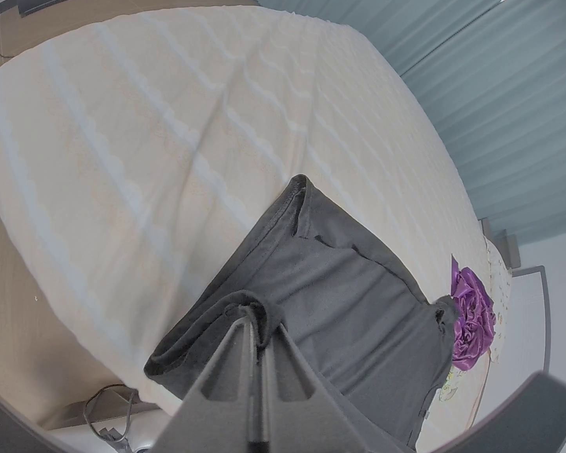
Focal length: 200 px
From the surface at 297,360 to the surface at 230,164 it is 186 mm.
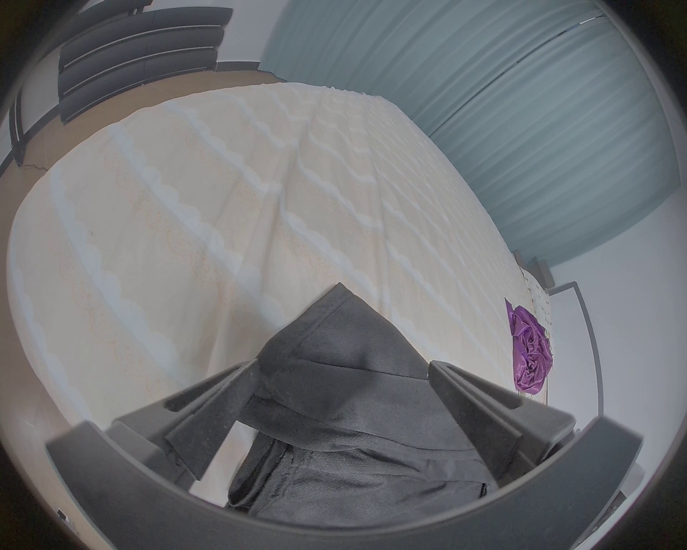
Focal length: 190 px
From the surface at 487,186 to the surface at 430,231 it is 1443 mm.
